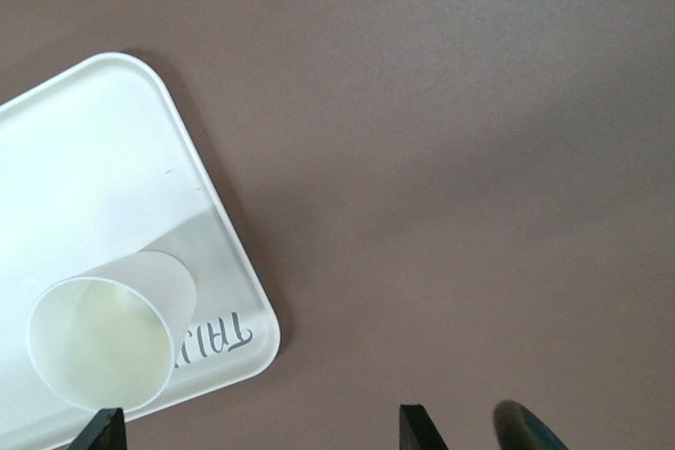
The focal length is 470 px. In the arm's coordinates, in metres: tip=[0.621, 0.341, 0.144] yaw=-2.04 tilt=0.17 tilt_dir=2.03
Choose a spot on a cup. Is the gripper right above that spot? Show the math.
Cup: at (90, 367)
Spot straight below the gripper: (296, 280)
Offset right in the image ≈ -0.114 m
Offset up in the image ≈ -0.036 m
Image right, in the arm's axes = (cos(yaw), sin(yaw)) = (cos(-2.04), sin(-2.04)) = (-0.452, -0.892)
Image up, in the arm's axes = (-sin(yaw), cos(yaw)) = (0.892, -0.452)
Move = offset right * image right + offset up * image up = -0.114 * (-0.452, -0.892) + (-0.036) * (0.892, -0.452) = (0.019, 0.118) m
New position = tip + move = (0.621, 0.341) + (0.019, 0.118) = (0.640, 0.459) m
Distance to move = sqrt(0.019^2 + 0.118^2) = 0.120 m
Lined up (within 0.02 m)? 0.120 >= 0.02, so no
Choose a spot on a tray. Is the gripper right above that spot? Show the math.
Tray: at (82, 175)
Spot straight below the gripper: (296, 280)
Offset right in the image ≈ -0.135 m
Offset up in the image ≈ 0.069 m
Image right, in the arm's axes = (cos(yaw), sin(yaw)) = (cos(-2.04), sin(-2.04)) = (-0.452, -0.892)
Image up, in the arm's axes = (-sin(yaw), cos(yaw)) = (0.892, -0.452)
Move = offset right * image right + offset up * image up = -0.135 * (-0.452, -0.892) + 0.069 * (0.892, -0.452) = (0.123, 0.089) m
New position = tip + move = (0.621, 0.341) + (0.123, 0.089) = (0.744, 0.430) m
Distance to move = sqrt(0.123^2 + 0.089^2) = 0.152 m
Lined up (within 0.02 m)? 0.152 >= 0.02, so no
